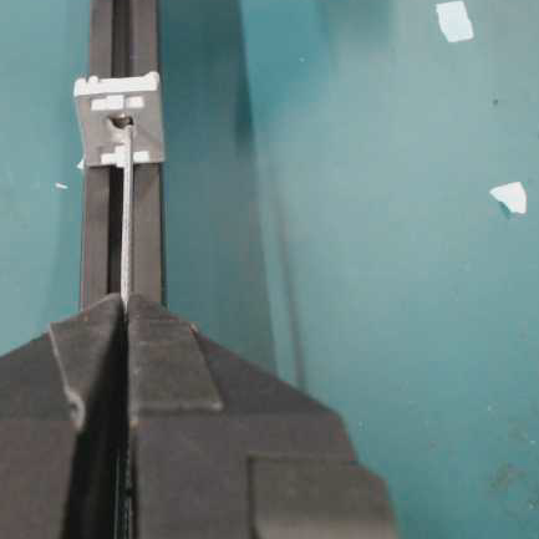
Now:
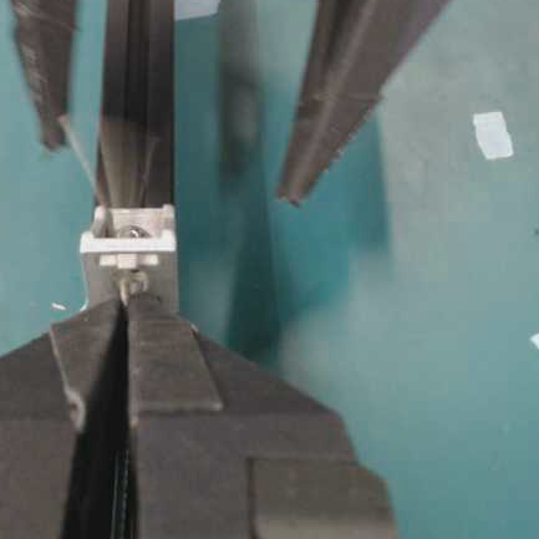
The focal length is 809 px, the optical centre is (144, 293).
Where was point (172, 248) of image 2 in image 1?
[156, 88]
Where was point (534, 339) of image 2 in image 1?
[494, 191]
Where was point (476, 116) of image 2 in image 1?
[438, 6]
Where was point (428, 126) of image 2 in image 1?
[395, 16]
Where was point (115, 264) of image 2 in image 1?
[109, 106]
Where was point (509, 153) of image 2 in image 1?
[470, 36]
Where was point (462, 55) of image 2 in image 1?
out of view
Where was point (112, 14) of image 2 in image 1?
out of view
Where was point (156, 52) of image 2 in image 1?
out of view
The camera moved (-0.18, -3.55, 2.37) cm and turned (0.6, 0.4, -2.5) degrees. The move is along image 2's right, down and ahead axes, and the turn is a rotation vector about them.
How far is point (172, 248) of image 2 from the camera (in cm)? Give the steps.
In image 1: (156, 88)
Lens distortion: small
With the camera's turn undone = (156, 88) rotated by (-0.6, -0.4, 2.5) degrees = (159, 98)
Disparity in y = 98 - 248 = -150 px
Pixels from centre = 98 - 293 = -195 px
Depth = (focal length * move down - pixels from centre * move ahead) / disparity = (809 * (-3.55) - (-195) * 2.37) / (-150) = (-2871.95 - (-462.15)) / (-150) = -2409.8 / (-150) = 16.1 cm
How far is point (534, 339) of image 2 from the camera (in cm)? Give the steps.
In image 1: (494, 191)
Lens distortion: small
With the camera's turn undone = (494, 191) rotated by (-0.6, -0.4, 2.5) degrees = (491, 215)
Disparity in y = 215 - 339 = -124 px
Pixels from centre = 215 - 293 = -78 px
Depth = (focal length * move down - pixels from centre * move ahead) / disparity = (809 * (-3.55) - (-78) * 2.37) / (-124) = (-2871.95 - (-184.86)) / (-124) = -2687.09 / (-124) = 21.7 cm
